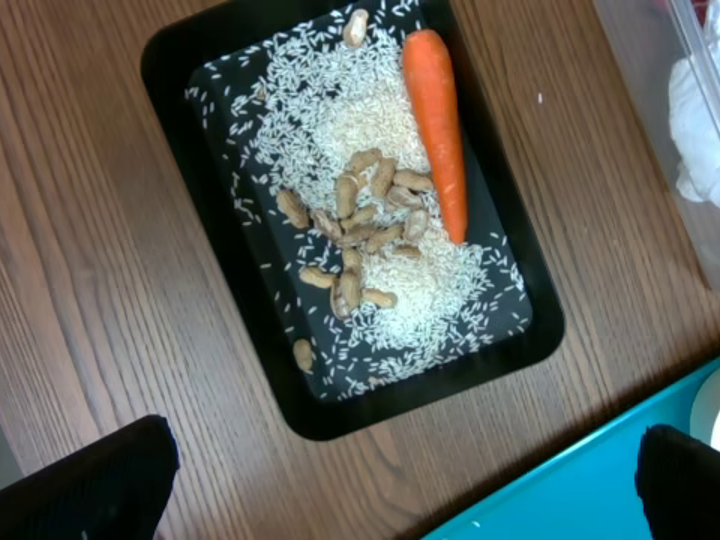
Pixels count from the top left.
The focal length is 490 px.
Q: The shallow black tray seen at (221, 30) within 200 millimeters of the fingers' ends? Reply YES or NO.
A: NO.
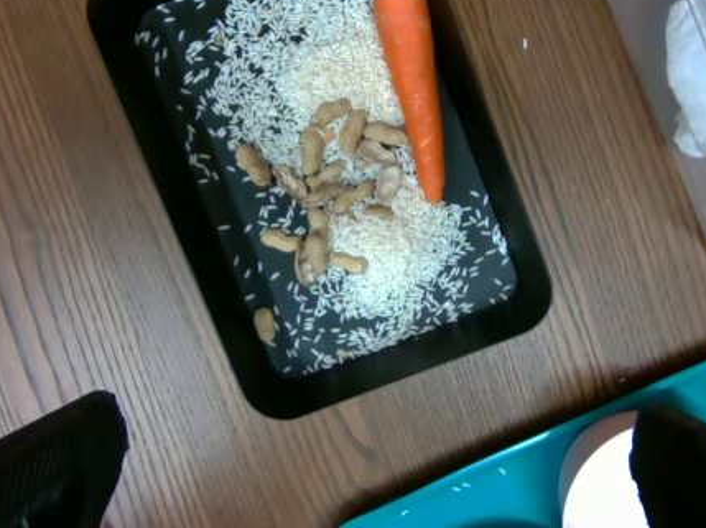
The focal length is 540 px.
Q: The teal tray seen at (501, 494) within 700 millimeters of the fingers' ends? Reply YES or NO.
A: YES.
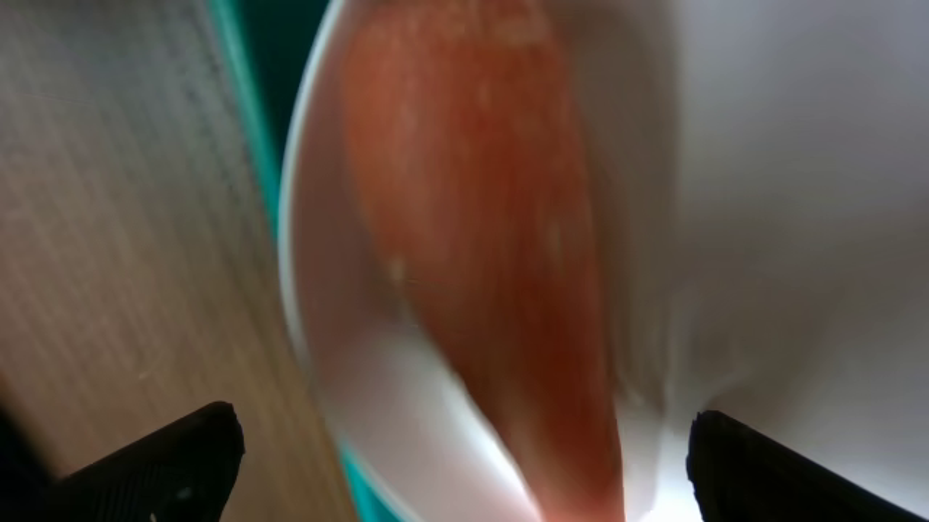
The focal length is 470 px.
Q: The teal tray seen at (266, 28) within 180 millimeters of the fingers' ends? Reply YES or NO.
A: YES.
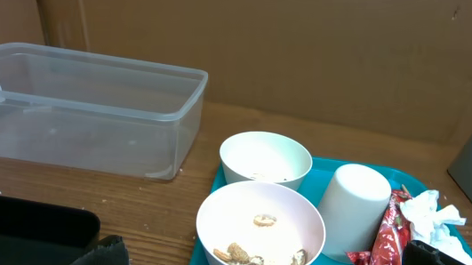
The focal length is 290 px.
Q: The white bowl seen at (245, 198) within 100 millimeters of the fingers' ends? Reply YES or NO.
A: NO.
